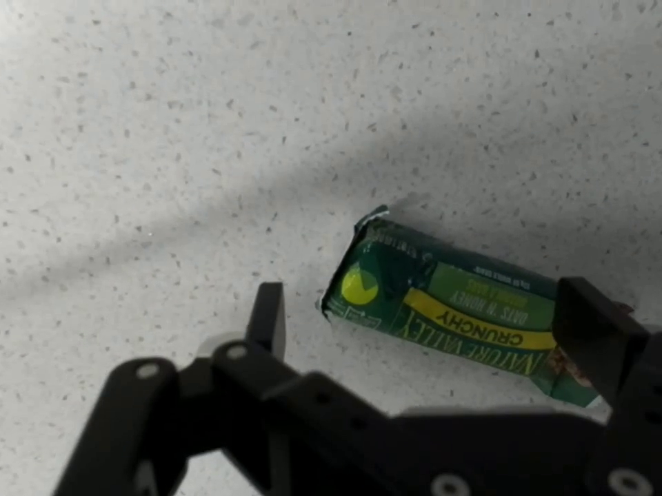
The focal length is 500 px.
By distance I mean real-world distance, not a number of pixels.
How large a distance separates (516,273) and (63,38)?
18.7cm

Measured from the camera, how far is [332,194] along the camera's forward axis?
0.651ft

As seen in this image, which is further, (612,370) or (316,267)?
(316,267)

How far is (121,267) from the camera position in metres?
0.20

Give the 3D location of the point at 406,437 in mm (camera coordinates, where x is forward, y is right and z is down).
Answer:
(78, 12, 29)

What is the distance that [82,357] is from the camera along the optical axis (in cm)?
21.8

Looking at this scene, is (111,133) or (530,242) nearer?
(111,133)

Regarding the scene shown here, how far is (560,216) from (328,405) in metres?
0.16

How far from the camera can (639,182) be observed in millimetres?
203

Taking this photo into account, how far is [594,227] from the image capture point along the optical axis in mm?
209

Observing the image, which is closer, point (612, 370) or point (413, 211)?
point (612, 370)

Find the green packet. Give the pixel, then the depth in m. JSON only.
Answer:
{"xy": [444, 304], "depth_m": 0.190}

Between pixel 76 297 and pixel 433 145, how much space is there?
0.16m

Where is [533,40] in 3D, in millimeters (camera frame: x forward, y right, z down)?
(182, 73, -75)

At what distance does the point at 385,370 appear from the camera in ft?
0.75

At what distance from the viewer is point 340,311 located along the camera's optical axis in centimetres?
19.2

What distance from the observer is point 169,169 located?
0.629ft

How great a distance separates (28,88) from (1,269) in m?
0.07
